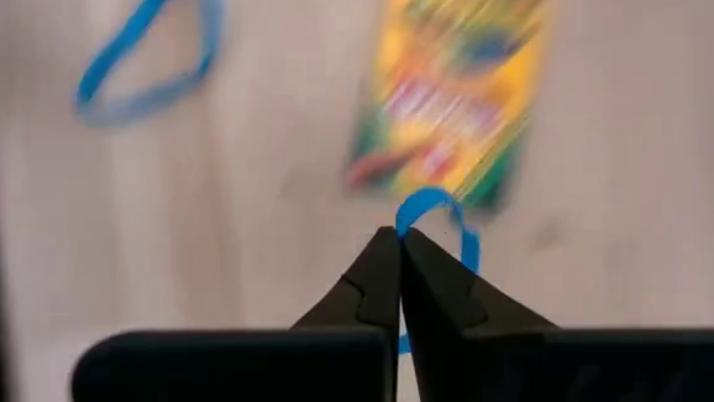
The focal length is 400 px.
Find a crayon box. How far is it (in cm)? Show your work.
Pixel: (457, 81)
Endpoints: (374, 58), (534, 92)
Apparent span = √((534 − 374)² + (92 − 58)²) = 164 px
Real span ≈ 7.4 cm
Depth = focal length × real span / apparent span = 400 × 7.4 / 164 = 18.0 cm
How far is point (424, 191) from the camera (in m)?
0.175
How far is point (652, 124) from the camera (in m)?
0.199
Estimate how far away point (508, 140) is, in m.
0.180
